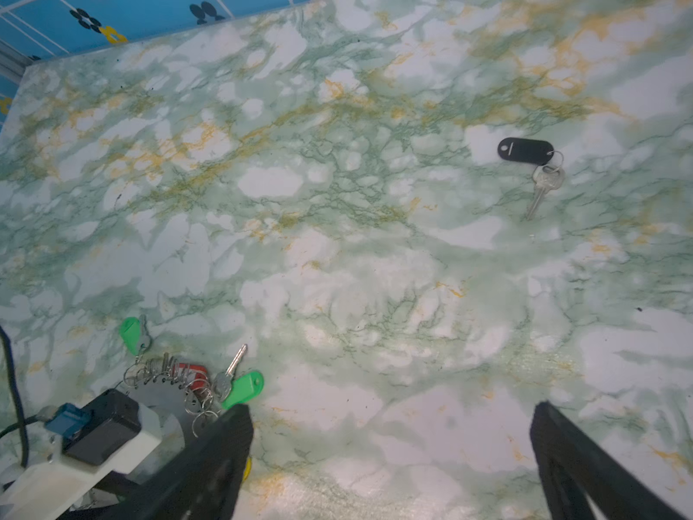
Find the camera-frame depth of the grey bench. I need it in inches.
Not in this picture.
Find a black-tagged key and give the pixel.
column 545, row 180
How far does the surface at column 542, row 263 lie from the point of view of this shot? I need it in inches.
8.8 inches.
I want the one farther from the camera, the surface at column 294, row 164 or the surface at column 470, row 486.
The surface at column 294, row 164.
